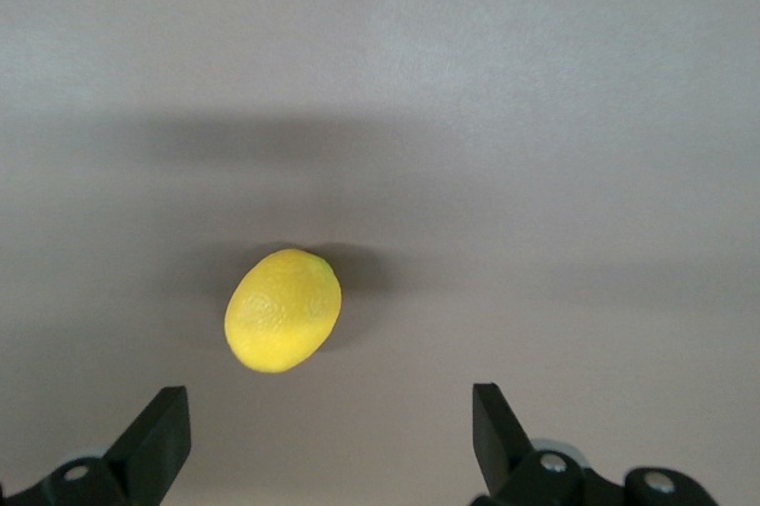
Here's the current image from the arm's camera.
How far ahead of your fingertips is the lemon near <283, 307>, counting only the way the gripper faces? 91 millimeters
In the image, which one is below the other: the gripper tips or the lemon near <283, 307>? the gripper tips
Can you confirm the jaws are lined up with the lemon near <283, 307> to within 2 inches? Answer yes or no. yes
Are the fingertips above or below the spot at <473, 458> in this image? above
